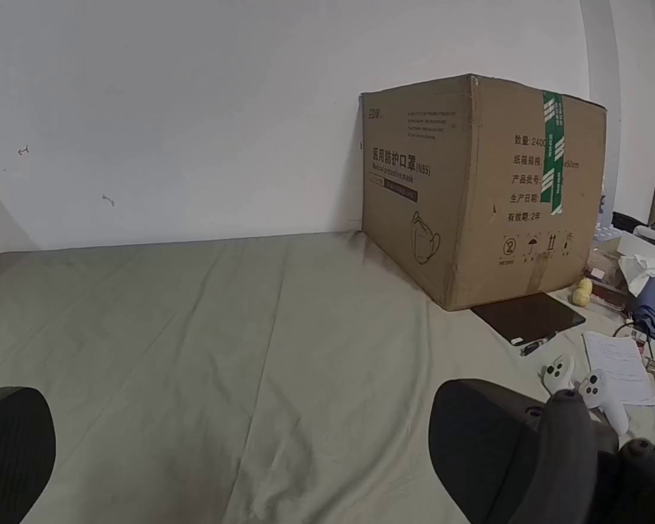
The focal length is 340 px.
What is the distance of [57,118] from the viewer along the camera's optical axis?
82.3cm

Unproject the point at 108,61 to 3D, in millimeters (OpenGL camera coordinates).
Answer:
(-691, 669, -809)

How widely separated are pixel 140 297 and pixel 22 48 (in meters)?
1.039

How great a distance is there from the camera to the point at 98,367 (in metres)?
0.469

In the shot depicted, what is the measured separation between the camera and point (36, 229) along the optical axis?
0.939 metres

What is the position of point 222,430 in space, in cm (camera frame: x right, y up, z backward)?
(-12.9, -23.1, -40.9)

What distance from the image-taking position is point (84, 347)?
0.509 meters

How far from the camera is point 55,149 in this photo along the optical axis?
0.861 meters

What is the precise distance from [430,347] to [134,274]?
763mm

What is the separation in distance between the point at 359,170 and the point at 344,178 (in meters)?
0.064

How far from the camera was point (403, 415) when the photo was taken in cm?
46.1

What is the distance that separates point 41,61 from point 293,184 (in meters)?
1.035

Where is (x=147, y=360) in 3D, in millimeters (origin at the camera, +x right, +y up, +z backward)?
(-302, -179, -513)

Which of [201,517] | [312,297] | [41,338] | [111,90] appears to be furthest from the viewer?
[111,90]

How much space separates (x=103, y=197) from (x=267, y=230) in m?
0.610

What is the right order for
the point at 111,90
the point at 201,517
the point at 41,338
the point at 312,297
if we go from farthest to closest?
the point at 111,90 → the point at 312,297 → the point at 41,338 → the point at 201,517

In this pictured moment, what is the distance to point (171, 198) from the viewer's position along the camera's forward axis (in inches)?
41.45

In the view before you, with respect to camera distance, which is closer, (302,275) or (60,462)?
(60,462)

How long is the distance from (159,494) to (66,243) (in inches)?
43.59

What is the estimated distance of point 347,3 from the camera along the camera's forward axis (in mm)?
945

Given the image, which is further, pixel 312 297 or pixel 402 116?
pixel 402 116

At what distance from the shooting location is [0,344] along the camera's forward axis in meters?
0.450
